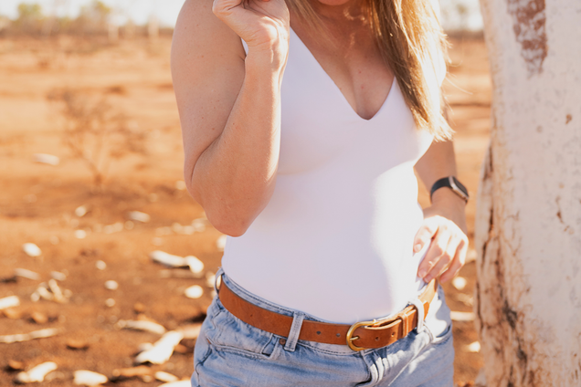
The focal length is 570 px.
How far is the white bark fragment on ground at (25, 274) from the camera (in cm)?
396.3
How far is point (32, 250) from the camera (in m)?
4.402
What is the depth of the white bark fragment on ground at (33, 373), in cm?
270.9
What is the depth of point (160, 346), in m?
2.973
